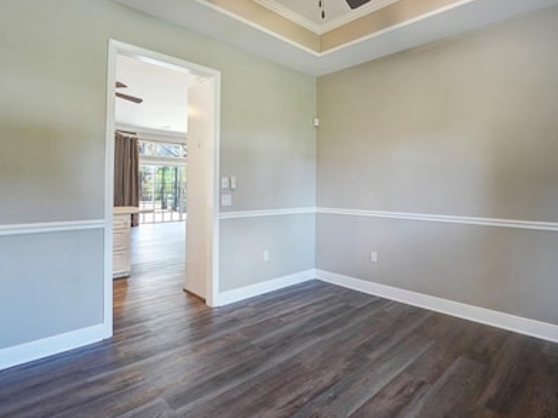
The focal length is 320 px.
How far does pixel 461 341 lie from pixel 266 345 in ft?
5.39

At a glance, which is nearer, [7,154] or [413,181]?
[7,154]

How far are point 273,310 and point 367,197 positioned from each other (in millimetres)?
1706

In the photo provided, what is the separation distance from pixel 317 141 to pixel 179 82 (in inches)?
110

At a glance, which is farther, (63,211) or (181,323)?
(181,323)

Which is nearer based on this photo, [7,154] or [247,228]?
[7,154]

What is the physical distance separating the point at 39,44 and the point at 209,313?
269 centimetres

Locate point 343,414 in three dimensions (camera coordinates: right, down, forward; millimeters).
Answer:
(394, 1176, 1935)

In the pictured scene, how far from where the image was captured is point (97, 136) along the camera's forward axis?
9.26 feet

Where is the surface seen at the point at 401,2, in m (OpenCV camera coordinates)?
(1.18, -1.97, 2.79)

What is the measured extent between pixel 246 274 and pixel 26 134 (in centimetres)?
237

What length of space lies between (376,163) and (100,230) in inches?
114

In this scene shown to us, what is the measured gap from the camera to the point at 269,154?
3982 mm

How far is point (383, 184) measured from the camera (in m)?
3.71

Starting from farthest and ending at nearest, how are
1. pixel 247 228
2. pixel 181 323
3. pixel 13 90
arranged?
pixel 247 228, pixel 181 323, pixel 13 90

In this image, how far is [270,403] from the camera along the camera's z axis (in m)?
2.08

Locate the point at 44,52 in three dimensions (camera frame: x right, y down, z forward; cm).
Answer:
(-172, -120, 255)

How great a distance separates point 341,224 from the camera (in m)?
4.21

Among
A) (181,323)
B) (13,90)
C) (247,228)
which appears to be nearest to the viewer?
(13,90)

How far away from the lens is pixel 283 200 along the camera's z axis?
416cm

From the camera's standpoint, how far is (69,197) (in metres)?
2.76

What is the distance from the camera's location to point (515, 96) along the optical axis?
8.56 ft

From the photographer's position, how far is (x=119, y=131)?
31.2ft
